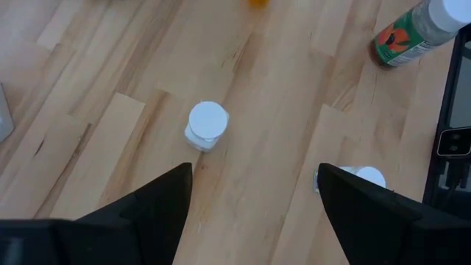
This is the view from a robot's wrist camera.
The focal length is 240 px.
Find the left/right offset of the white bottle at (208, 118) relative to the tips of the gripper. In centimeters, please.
4.0 centimeters to the left.
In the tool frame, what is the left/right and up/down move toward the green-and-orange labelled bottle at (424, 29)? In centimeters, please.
22.7 centimeters to the right and 7.9 centimeters up.
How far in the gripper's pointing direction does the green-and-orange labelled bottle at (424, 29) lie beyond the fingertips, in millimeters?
Roughly 232 millimeters.
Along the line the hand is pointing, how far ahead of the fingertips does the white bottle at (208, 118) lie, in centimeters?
Roughly 13.7 centimeters.
